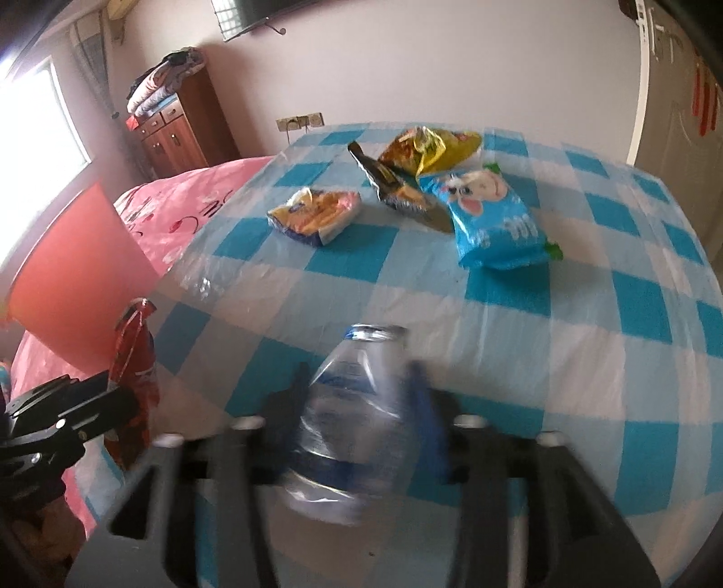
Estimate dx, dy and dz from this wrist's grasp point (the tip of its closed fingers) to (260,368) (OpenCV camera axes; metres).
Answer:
(-0.064, 0.005, 0.027)

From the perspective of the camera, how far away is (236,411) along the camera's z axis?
0.464ft

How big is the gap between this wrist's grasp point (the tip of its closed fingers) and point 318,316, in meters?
0.058

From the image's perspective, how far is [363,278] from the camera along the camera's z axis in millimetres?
182

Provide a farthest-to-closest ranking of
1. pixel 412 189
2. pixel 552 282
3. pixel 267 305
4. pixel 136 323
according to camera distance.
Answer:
1. pixel 412 189
2. pixel 267 305
3. pixel 552 282
4. pixel 136 323

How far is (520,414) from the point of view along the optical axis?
112 millimetres

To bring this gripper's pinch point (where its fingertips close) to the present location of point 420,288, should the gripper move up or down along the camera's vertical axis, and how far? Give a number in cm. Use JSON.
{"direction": "up", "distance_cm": 4.3}

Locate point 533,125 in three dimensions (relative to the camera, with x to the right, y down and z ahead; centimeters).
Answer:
(77.9, -79.9, 91.8)

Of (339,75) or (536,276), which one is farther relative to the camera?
(339,75)

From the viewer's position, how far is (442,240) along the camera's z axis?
19.0 centimetres

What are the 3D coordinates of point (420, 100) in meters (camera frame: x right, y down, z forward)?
(0.269, -0.959, 1.074)

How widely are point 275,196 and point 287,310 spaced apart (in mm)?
160

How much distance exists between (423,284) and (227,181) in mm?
648

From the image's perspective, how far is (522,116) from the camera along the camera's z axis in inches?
35.85

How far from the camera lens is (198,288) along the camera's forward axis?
213mm

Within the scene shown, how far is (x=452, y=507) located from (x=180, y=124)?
2.175 m

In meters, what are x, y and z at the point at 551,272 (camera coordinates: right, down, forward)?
(0.126, -0.018, 0.156)

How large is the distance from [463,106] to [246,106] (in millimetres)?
1357

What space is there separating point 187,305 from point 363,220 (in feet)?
0.548

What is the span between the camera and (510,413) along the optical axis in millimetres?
114

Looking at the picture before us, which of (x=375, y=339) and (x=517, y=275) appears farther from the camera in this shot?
(x=517, y=275)

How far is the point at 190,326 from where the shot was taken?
0.620 ft

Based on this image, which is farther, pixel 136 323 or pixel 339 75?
pixel 339 75

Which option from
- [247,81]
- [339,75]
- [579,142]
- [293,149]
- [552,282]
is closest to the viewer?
[552,282]

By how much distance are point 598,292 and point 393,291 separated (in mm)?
144

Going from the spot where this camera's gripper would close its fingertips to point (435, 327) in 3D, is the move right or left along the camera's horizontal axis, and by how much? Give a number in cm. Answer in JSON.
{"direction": "right", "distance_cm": 3.8}

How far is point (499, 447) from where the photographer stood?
64 millimetres
